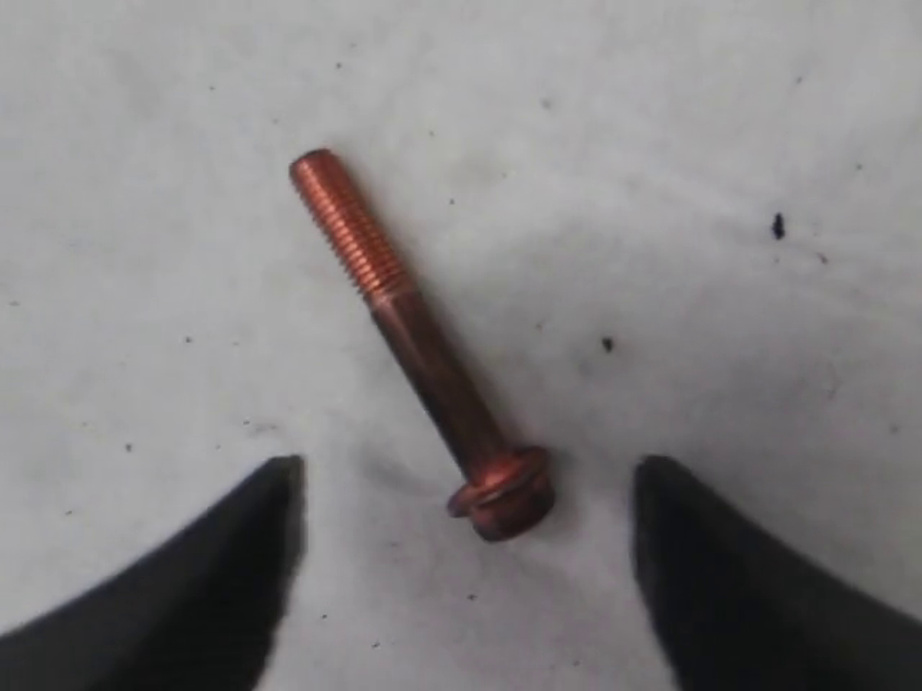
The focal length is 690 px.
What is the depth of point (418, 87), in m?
0.124
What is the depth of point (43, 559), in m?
0.166
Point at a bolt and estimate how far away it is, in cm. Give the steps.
Location: (419, 347)
Edges: (352, 174), (522, 532)
Apparent span = √((522 - 352)² + (532 - 174)²) = 396 px
Actual span ≈ 7.4 cm
Distance = focal length · actual span / apparent span = 690 · 7.4 / 396 = 12.9 cm
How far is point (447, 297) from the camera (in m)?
0.132
